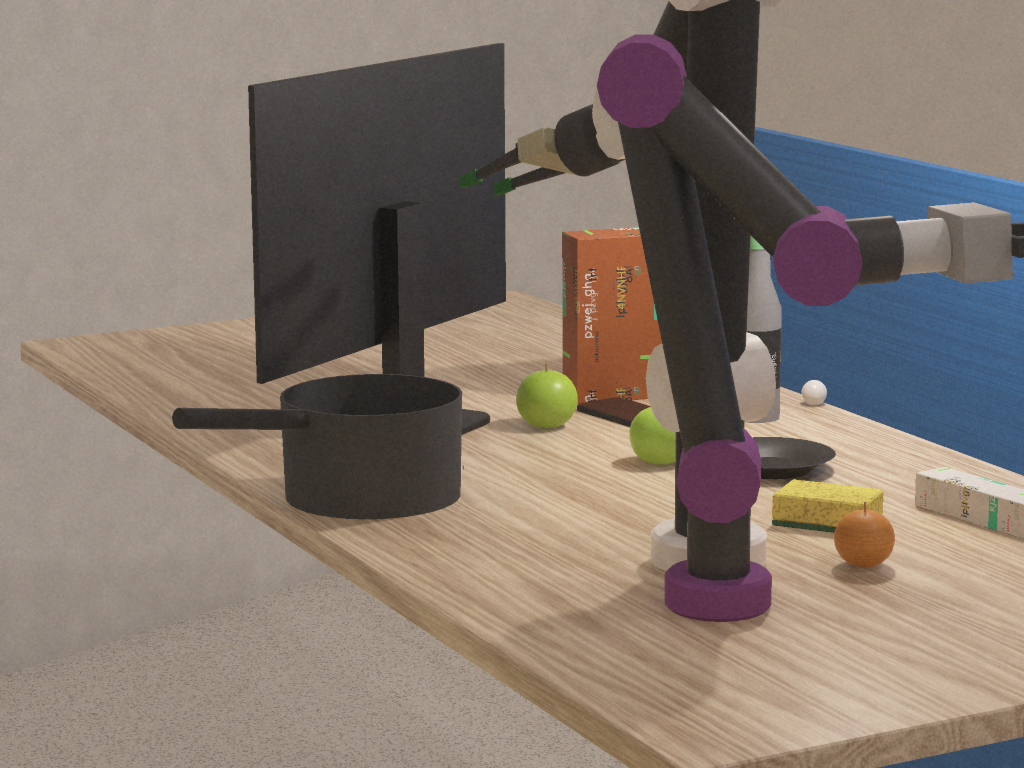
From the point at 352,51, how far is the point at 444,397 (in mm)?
2794

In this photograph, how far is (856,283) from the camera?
2.248m

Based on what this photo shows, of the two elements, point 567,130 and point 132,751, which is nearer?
point 567,130

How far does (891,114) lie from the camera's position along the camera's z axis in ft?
19.458

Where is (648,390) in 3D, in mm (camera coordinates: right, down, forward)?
(136, 6, 2549)

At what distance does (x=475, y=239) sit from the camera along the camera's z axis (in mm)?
3230

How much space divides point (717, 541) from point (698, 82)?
0.436 m

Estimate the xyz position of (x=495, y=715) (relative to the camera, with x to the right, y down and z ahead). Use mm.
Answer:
(-31, 629, 4854)

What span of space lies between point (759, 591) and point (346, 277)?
0.789 m

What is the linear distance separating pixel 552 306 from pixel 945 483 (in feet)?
4.000

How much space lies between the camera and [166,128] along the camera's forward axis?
519.5cm

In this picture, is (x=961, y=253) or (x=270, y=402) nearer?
(x=961, y=253)

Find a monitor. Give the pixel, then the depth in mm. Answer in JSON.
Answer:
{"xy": [375, 209], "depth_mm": 3022}

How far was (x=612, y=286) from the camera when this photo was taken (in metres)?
3.227

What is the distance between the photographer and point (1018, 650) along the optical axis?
2313 mm

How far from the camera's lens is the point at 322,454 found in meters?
2.737

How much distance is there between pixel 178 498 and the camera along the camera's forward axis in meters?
5.368

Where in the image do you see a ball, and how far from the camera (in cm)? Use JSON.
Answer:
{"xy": [814, 392], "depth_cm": 321.8}

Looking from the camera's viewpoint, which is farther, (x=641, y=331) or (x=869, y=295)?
(x=869, y=295)
